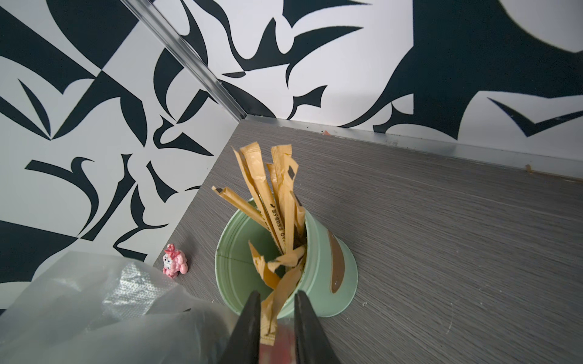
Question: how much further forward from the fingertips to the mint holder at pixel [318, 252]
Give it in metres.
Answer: 0.069

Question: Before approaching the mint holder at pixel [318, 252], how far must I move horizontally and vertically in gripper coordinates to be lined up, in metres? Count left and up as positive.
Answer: -0.031, -0.039

